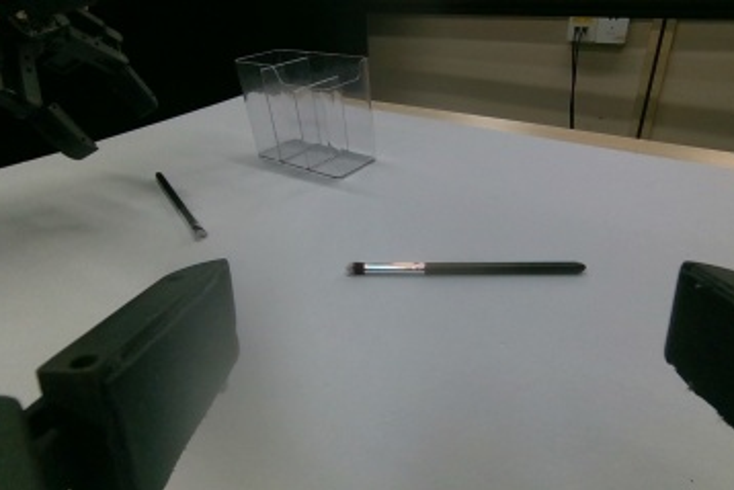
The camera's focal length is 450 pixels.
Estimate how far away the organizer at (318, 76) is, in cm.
46.5
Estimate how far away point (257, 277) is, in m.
0.301
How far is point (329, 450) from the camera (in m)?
0.192
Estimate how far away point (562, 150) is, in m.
0.452
